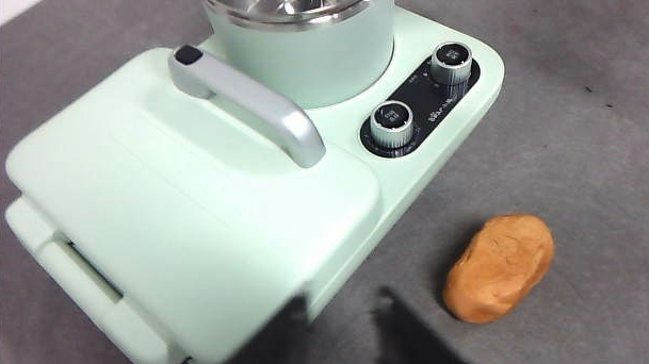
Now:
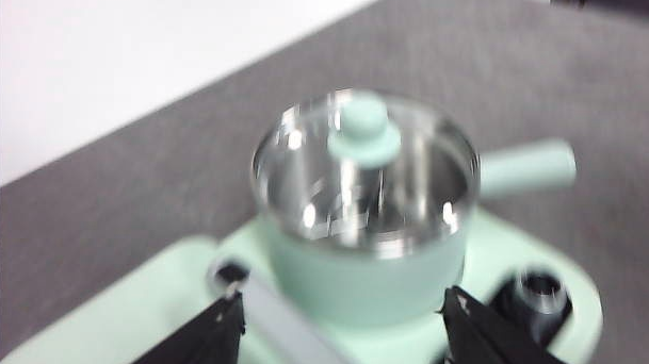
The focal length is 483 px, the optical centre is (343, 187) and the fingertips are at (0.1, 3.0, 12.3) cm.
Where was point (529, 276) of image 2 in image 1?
[442, 49]
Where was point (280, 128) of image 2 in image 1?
out of view
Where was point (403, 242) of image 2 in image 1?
[331, 12]
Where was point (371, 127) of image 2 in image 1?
out of view
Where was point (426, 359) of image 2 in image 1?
[359, 120]
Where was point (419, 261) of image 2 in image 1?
[344, 24]
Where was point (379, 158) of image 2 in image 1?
out of view
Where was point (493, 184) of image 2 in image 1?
out of view
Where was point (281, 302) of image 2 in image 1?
[234, 69]
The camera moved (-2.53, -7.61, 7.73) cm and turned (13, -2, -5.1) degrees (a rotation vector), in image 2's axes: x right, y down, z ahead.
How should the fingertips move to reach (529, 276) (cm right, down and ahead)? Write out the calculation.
Same point in image 1: (442, 49)
Lens distortion: small
Without the rotation = (442, 49) rotated by (-13, 2, 5.1) degrees = (463, 171)
Parallax in y = 171 - 276 = -105 px
Pixels from centre = 171 - 187 = -16 px
Depth = (focal length * move down - pixels from centre * move ahead) / parallax = (483 * (-7.61) - (-16) * 7.73) / (-105) = (-3675.63 - (-123.68)) / (-105) = -3551.95 / (-105) = 33.8 cm
Right of the camera: about 12.9 cm
Down from the camera: about 6.2 cm
From the fingertips = (right, down, depth) - fingertips = (12.9, 6.2, 33.8) - (0.1, 3.0, 12.3) = (12.8, 3.2, 21.5) cm
Between the fingers? no
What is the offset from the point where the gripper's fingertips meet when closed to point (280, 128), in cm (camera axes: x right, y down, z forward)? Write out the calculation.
Same point in image 1: out of view, so can't triangulate
Depth by eye: about 36.1 cm
Right of the camera = (x - centre x) * depth / focal length = (280 - 343) * 36.1 / 483 = -4.7 cm
Down from the camera = (y - centre y) * depth / focal length = (128 - 187) * 36.1 / 483 = -4.4 cm
From the fingertips = (right, down, depth) - fingertips = (-4.7, -4.4, 36.1) - (0.1, 3.0, 12.3) = (-4.8, -7.4, 23.8) cm
Between the fingers? no
